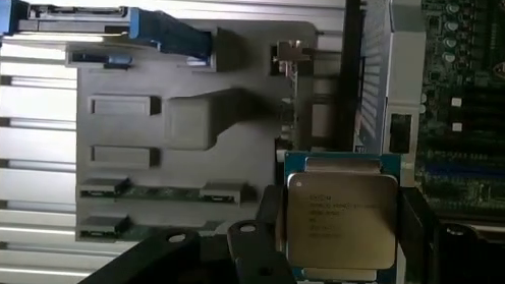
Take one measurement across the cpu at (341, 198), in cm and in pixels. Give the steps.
Real size ≈ 4.6 cm
Endpoints: (338, 280), (343, 152)
Apparent size = √((343 − 338)² + (280 − 152)²) = 128 px
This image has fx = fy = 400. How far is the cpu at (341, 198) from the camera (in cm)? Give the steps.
Depth = focal length × real size / apparent size = 400 × 4.6 / 128 = 14.4 cm
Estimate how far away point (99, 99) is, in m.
0.36
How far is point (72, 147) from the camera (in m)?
0.37
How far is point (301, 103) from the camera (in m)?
0.29
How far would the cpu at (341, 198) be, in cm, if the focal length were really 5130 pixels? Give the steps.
Depth = focal length × real size / apparent size = 5130 × 4.6 / 128 = 184.4 cm
